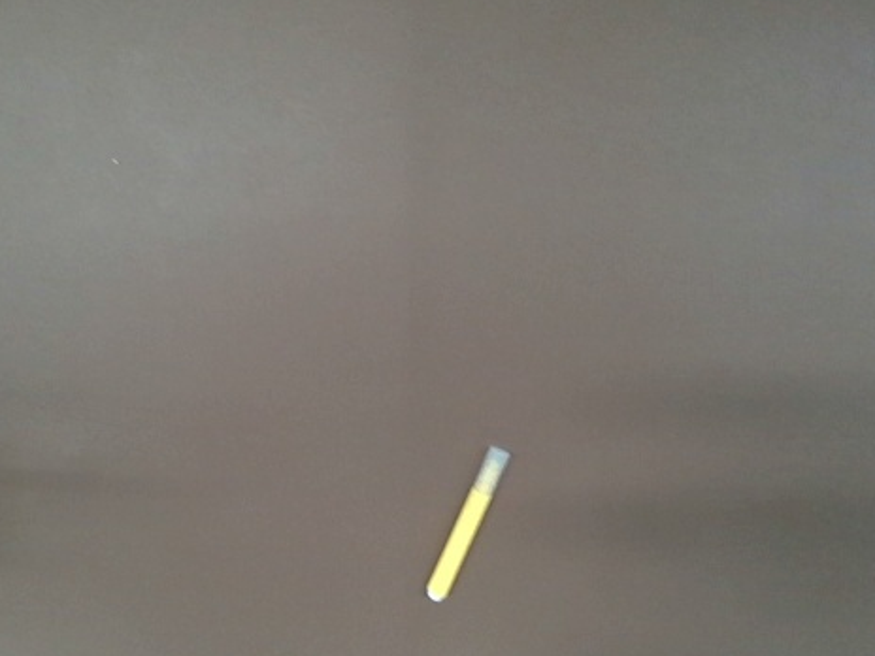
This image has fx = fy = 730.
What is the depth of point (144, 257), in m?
0.549
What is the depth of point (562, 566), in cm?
56.2
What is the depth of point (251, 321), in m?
0.550
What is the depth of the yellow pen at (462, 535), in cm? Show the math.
Real size ≈ 13.4 cm
Endpoints: (433, 600), (501, 449)
Size in pixels = sqrt((501 - 433)^2 + (600 - 449)^2) = 166 px
Distance = focal length * real size / size in pixels = 730 * 13.4 / 166 = 58.9 cm
